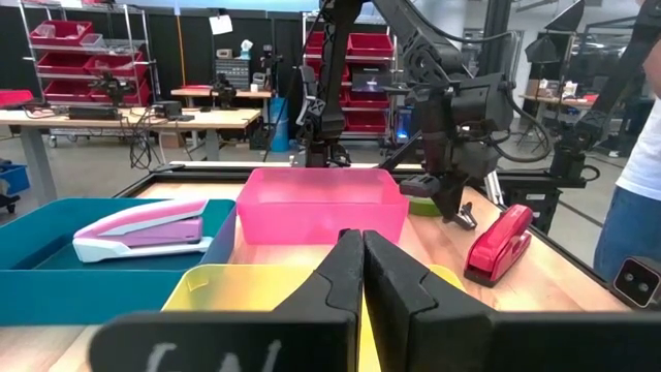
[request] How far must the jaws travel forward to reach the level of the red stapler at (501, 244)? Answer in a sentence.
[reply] Counting only the direction the gripper points, the red stapler at (501, 244) is ahead of the jaw tips by 10.8 inches.
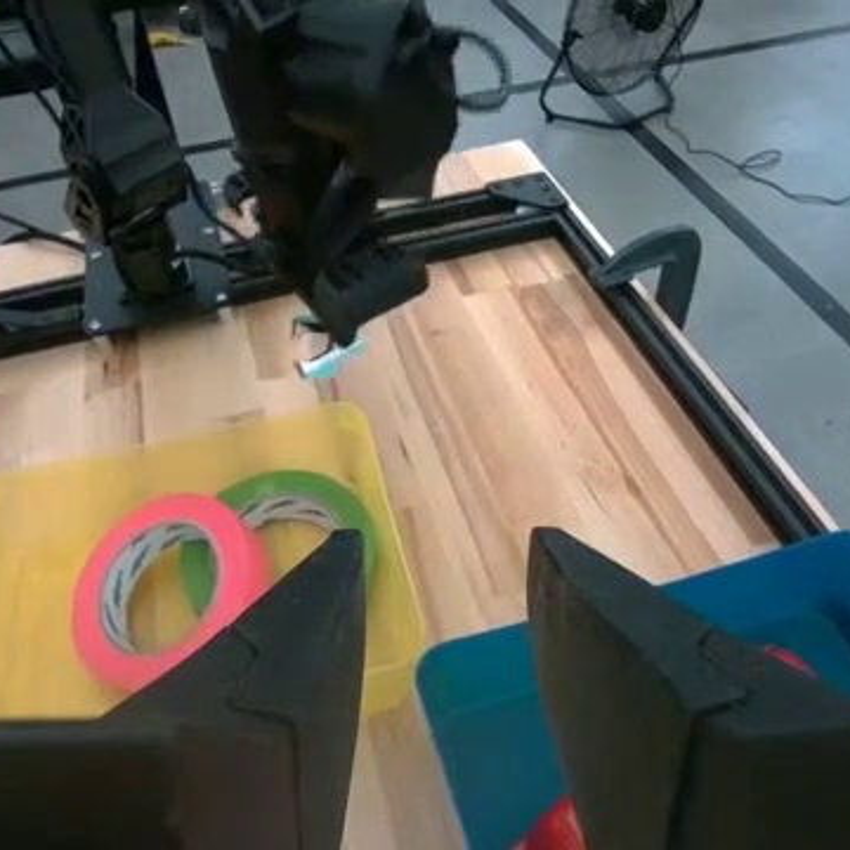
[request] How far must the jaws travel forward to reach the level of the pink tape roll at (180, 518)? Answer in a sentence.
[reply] Counting only the direction the gripper points, the pink tape roll is ahead of the jaw tips by 12.4 inches.
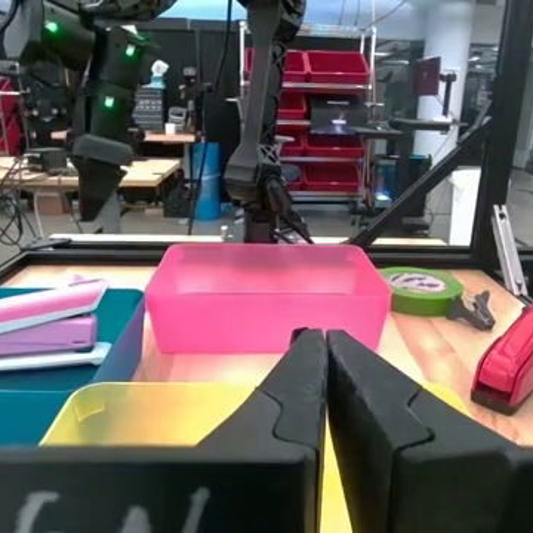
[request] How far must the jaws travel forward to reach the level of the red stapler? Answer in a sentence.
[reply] Counting only the direction the gripper points, the red stapler is ahead of the jaw tips by 10.6 inches.
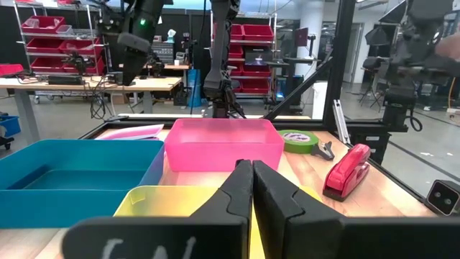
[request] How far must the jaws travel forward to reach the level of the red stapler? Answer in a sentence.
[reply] Counting only the direction the gripper points, the red stapler is ahead of the jaw tips by 10.7 inches.
